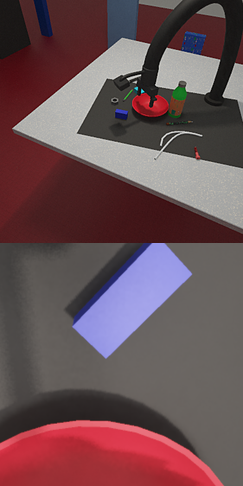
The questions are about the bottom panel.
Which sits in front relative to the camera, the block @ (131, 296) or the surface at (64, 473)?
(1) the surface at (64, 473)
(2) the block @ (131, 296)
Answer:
(2) the block @ (131, 296)
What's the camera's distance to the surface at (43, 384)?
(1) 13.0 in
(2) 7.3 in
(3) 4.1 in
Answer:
(2) 7.3 in
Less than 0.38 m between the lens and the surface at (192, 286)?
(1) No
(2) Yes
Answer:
(2) Yes
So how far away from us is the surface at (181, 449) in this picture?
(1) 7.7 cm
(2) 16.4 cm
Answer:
(2) 16.4 cm
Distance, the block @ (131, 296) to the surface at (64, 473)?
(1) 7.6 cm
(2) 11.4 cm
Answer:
(2) 11.4 cm
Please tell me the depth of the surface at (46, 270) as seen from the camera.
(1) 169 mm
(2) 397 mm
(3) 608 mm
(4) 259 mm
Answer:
(1) 169 mm
